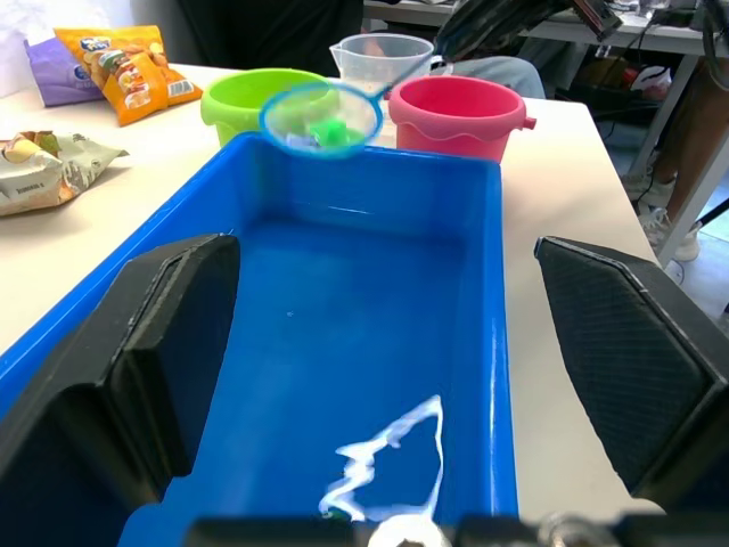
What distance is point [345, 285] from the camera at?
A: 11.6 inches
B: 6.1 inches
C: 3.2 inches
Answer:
A
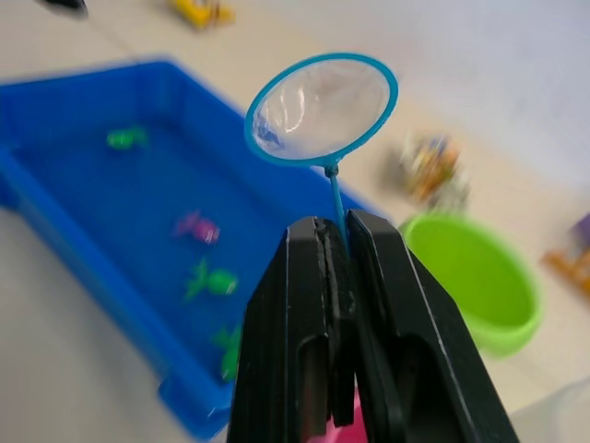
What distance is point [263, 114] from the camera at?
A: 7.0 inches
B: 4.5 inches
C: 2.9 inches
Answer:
A
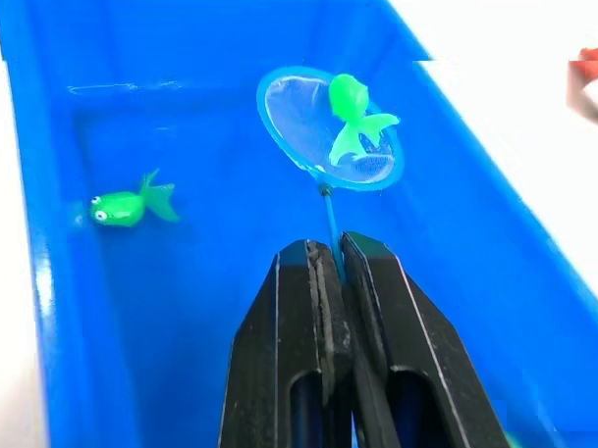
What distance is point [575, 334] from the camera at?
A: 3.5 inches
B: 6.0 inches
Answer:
B
